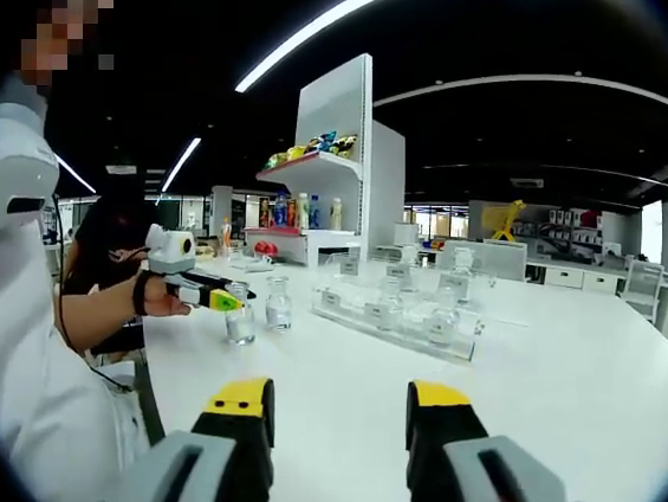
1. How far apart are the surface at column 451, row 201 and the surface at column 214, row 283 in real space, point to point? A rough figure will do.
19 ft
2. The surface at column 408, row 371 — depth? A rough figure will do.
1 ft
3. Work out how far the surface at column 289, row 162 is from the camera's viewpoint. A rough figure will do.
4 ft
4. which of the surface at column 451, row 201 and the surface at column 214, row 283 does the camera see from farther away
the surface at column 451, row 201
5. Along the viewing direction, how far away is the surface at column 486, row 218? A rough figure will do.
8 ft
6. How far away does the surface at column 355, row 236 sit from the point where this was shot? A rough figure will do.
4 ft
